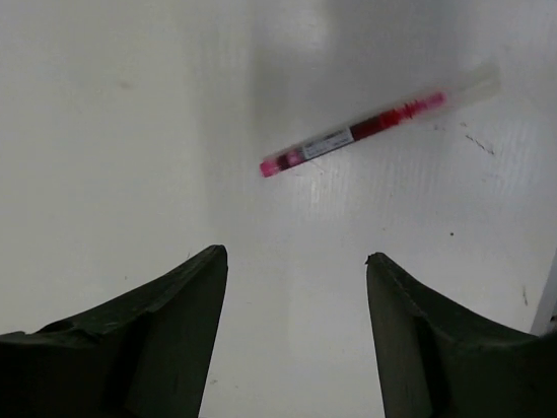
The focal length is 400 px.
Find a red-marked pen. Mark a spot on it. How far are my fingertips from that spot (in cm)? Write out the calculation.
Where the fingertips would meet: at (295, 259), depth ≈ 14.9 cm
Red-marked pen: at (477, 84), depth ≈ 21.5 cm
Ahead = object depth - fingertip depth = 21.5 - 14.9 = 6.6 cm
Right of the fingertips ≈ 9.6 cm
Down from the fingertips ≈ -8.7 cm
Total distance = sqrt(ahead^2 + right^2 + down^2) = sqrt(6.6^2 + 9.6^2 + (-8.7)^2) = 14.5 cm
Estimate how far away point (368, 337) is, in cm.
29.9
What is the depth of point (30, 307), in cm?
31.5
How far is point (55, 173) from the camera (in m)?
0.261
